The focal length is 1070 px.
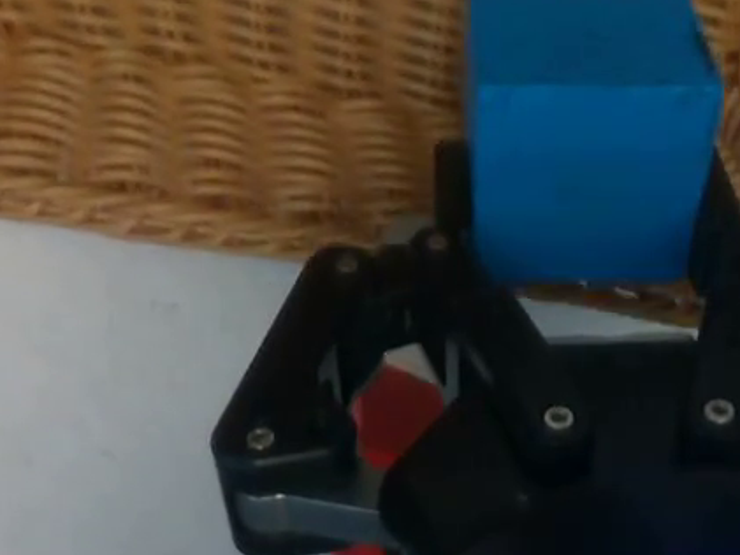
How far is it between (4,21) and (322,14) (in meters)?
0.09

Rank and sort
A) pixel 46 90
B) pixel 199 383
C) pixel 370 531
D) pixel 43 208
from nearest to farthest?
pixel 370 531, pixel 43 208, pixel 46 90, pixel 199 383

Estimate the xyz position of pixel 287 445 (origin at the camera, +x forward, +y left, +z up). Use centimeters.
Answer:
(14.9, 1.1, -2.3)

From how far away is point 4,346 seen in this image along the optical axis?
38.3cm

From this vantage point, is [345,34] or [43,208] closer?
[43,208]

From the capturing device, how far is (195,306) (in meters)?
0.37

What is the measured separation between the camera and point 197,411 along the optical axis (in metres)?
0.40

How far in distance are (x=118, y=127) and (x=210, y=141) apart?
0.02 metres

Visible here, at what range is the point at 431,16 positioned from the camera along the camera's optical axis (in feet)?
0.99

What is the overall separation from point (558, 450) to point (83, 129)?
19.9cm

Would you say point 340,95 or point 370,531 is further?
point 340,95

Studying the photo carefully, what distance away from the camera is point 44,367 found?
38.7 cm

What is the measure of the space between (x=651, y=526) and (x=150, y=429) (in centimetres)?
31.0

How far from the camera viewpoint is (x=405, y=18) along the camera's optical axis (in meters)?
0.30

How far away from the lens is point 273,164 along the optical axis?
11.52 inches

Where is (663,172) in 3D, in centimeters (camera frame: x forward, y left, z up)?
(19.6, -5.4, 1.9)

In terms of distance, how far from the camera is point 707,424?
13.2 cm

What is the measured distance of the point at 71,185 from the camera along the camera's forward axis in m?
0.28

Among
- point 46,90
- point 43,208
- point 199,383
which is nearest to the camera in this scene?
point 43,208

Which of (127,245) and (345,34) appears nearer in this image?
(345,34)

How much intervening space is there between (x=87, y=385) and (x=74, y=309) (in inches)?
1.27

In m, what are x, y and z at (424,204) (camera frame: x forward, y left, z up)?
(0.290, -0.015, 0.020)

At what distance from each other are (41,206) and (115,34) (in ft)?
0.20
